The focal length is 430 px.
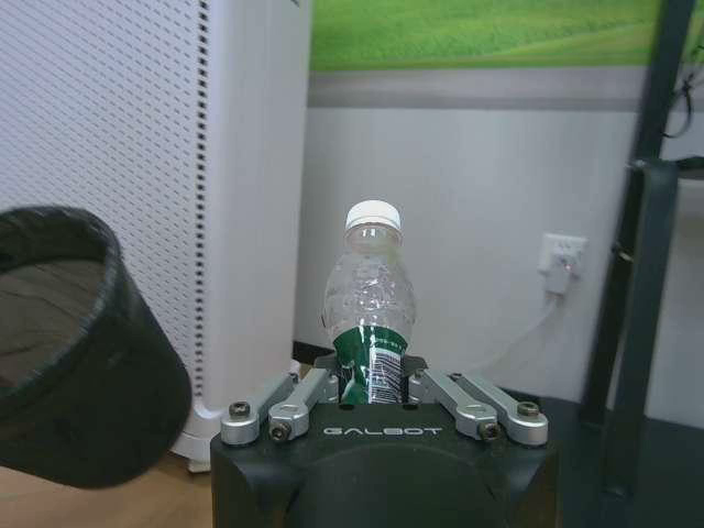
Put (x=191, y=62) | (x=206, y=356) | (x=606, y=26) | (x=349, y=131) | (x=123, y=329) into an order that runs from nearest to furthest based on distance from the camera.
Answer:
(x=123, y=329) → (x=191, y=62) → (x=206, y=356) → (x=606, y=26) → (x=349, y=131)

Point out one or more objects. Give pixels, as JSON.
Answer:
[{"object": "bottle", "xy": [371, 320]}, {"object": "bin", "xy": [77, 353]}]

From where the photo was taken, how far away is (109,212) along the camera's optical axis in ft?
2.195

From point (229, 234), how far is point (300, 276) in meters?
0.551

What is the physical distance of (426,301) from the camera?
106.7cm

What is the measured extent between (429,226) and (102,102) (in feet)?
2.316

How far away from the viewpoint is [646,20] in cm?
81.9

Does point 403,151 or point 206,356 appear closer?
point 206,356

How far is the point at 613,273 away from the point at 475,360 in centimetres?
38.2

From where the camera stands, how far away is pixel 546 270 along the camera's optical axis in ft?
3.116

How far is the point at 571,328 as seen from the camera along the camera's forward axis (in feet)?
3.135

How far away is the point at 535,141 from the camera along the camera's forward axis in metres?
0.923

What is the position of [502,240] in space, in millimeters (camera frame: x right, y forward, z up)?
(356, 980, 59)

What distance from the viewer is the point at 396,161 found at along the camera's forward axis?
1.042 metres

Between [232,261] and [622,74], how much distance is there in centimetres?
83.3

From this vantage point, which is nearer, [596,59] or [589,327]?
[596,59]

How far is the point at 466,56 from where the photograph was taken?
0.945 meters

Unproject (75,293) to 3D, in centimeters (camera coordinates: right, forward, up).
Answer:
(-29.7, 47.0, -3.0)
